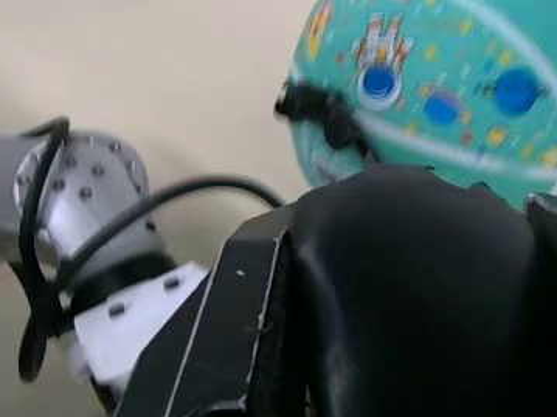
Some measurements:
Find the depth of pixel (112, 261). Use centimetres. It's roughly 26.5 centimetres from the lens.
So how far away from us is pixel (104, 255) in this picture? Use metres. Estimated at 0.264 metres.
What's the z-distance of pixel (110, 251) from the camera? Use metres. The depth is 0.265 metres.
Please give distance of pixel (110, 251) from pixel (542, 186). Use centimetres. It comes to 19.3 centimetres.
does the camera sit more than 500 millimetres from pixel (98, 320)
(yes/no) no
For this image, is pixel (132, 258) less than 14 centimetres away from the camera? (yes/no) no
